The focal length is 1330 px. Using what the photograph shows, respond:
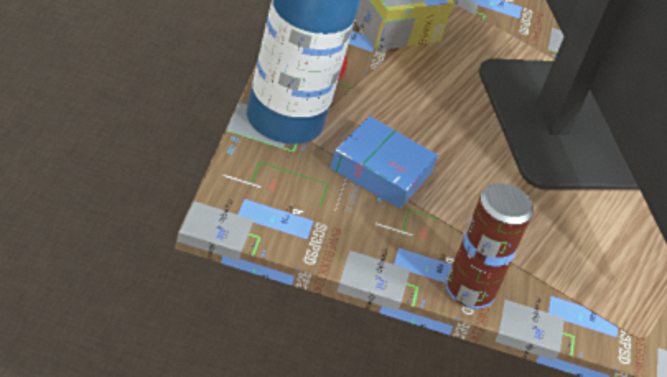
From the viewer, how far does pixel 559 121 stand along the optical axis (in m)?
1.53

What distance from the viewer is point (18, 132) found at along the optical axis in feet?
8.19

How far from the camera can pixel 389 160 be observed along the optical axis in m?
1.43

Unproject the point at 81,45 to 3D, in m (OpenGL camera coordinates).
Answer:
(-0.502, 0.287, -2.706)

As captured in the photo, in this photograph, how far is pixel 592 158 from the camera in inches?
60.38

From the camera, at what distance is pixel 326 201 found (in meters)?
1.41

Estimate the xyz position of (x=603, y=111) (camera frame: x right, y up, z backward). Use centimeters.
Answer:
(30.3, 8.6, -147.8)

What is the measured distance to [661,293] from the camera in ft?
4.64

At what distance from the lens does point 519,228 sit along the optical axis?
126.1 cm

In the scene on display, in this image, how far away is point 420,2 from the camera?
5.208 feet

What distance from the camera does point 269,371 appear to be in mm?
2231

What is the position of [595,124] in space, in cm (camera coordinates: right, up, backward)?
(31.4, 7.6, -158.1)
